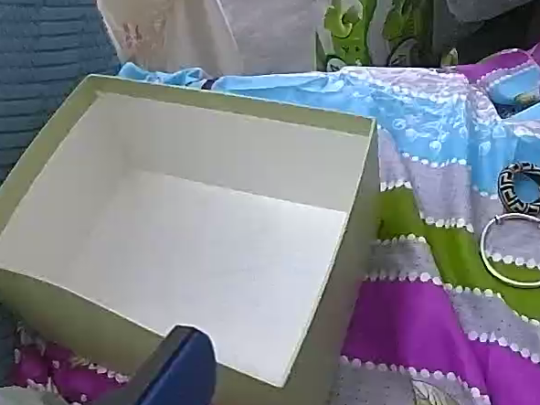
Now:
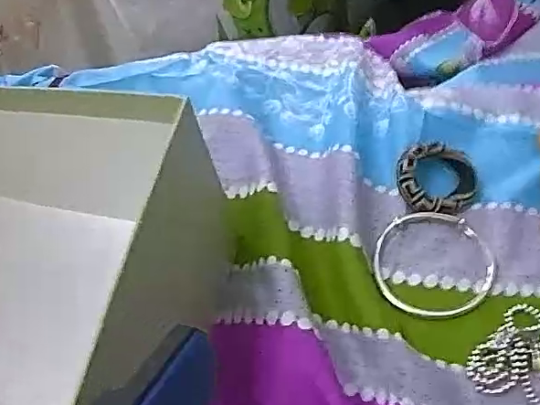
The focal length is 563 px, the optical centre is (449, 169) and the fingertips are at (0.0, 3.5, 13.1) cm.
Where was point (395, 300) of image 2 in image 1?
[495, 272]
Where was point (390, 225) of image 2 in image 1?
[492, 220]
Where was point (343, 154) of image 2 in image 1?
[459, 166]
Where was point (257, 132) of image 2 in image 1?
[392, 143]
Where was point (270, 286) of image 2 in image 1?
[409, 255]
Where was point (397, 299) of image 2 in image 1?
[496, 272]
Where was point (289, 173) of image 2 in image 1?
[415, 176]
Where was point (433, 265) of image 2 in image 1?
[522, 250]
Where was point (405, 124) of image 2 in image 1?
[503, 147]
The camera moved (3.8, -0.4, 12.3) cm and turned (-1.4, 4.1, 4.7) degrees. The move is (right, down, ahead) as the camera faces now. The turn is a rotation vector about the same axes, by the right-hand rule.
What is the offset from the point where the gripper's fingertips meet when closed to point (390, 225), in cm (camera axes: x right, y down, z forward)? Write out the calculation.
Match in image 1: (492, 220)
Lens distortion: small
Without the rotation = (492, 220) rotated by (1.4, -4.1, -4.7) degrees = (455, 204)
Shift in x = 455 - 390 = 65 px
Pixels from centre = 455 - 449 = 6 px
Depth = (focal length * move right - pixels from centre * move ahead) / shift = (563 * 3.8 - 6 * 12.3) / 65 = (2139.4 - 73.8) / 65 = 2065.6 / 65 = 31.8 cm
Right of the camera = (x - centre x) * depth / focal length = (390 - 449) * 31.8 / 563 = -3.3 cm
Down from the camera = (y - centre y) * depth / focal length = (225 - 169) * 31.8 / 563 = 3.2 cm
Offset = (right, down, depth) - fingertips = (-3.3, 3.2, 31.8) - (0.0, 3.5, 13.1) = (-3.3, -0.3, 18.7) cm
Between the fingers? no
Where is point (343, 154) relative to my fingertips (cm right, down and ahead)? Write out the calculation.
Match in image 1: (459, 166)
Lens distortion: small
Without the rotation = (459, 166) rotated by (1.4, -4.1, -4.7) degrees = (418, 153)
Shift in x = 418 - 343 = 75 px
Pixels from centre = 418 - 449 = -31 px
Depth = (focal length * move right - pixels from centre * move ahead) / shift = (563 * 3.8 - (-31) * 12.3) / 75 = (2139.4 - (-381.3)) / 75 = 2520.7 / 75 = 33.6 cm
Right of the camera ≈ -6.5 cm
Down from the camera ≈ -0.9 cm
Offset = (right, down, depth) - fingertips = (-6.5, -0.9, 33.6) - (0.0, 3.5, 13.1) = (-6.5, -4.4, 20.5) cm
Between the fingers? no
